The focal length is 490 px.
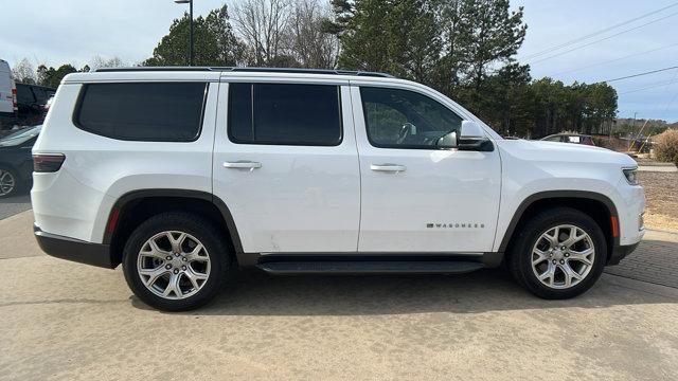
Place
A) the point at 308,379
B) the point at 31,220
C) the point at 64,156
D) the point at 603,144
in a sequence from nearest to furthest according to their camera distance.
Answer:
the point at 308,379 < the point at 64,156 < the point at 31,220 < the point at 603,144

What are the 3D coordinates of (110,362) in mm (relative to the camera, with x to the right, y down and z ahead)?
(-1542, 1162, 3309)

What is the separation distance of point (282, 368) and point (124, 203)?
1833 mm

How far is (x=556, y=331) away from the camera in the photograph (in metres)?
3.83

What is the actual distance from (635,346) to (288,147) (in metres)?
3.04

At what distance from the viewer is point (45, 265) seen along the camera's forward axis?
5.35 metres

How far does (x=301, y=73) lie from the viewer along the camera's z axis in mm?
4250

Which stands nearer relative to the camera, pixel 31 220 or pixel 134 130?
pixel 134 130

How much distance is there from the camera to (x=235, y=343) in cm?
358

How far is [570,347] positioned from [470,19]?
37.4 metres

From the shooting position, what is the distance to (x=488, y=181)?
4148 millimetres

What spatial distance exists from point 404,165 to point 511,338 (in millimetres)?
1568

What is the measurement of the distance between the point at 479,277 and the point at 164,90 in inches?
138

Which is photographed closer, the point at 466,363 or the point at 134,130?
the point at 466,363

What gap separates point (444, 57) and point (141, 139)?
30972 millimetres

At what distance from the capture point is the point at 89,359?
3350 millimetres

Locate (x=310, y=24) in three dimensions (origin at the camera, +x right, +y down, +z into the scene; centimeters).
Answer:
(-220, -1297, 3834)

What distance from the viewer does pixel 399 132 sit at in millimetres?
4230

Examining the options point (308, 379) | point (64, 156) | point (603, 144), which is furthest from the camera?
point (603, 144)

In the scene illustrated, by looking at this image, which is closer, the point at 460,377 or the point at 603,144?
the point at 460,377

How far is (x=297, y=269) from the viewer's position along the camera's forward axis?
13.3 feet

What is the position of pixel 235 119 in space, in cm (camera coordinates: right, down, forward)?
(-85, -59, 404)

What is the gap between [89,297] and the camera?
173 inches
